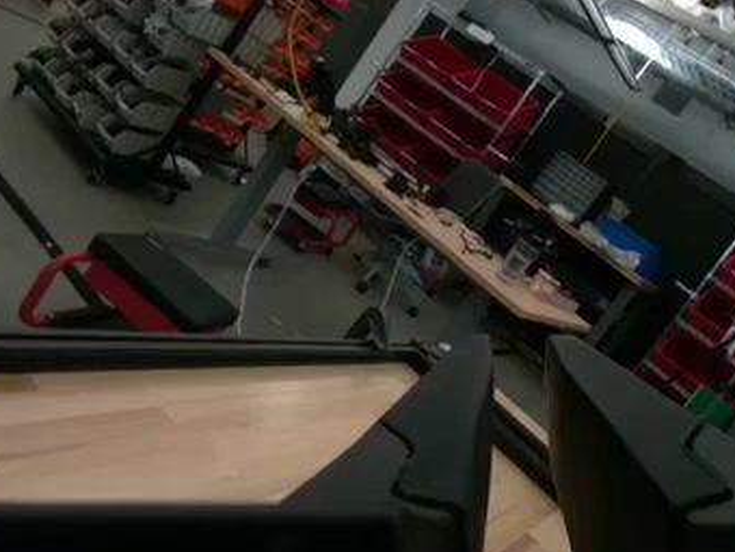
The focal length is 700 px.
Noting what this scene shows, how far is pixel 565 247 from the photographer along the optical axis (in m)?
4.174

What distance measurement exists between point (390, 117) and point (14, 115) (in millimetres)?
2481

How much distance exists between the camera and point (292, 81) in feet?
9.883

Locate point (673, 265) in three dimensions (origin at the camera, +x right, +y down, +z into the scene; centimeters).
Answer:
(192.5, -6.6, 420.6)

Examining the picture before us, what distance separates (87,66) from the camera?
3.341m

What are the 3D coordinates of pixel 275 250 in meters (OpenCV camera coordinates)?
(-0.471, -0.140, 3.792)

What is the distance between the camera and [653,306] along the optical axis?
387.8 centimetres

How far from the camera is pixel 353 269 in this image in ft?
14.009

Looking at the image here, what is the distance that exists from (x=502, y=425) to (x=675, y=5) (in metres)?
4.111

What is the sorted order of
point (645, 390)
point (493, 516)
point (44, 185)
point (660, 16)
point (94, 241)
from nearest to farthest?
point (645, 390) < point (493, 516) < point (94, 241) < point (44, 185) < point (660, 16)

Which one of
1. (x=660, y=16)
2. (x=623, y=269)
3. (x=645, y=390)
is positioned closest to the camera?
(x=645, y=390)

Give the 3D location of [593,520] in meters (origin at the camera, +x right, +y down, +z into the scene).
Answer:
(0.026, 0.028, 0.080)

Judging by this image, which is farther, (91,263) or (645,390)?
(91,263)

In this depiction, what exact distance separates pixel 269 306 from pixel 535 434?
2.335 m

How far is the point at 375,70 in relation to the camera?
4933mm

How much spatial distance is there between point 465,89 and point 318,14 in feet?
4.848

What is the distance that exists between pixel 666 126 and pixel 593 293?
58.74 inches

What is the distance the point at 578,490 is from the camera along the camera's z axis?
85 millimetres

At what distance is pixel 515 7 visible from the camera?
496.7 centimetres

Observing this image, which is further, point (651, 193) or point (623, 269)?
point (651, 193)

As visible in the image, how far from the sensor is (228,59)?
10.446 ft

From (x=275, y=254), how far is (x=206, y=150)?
2.101 ft
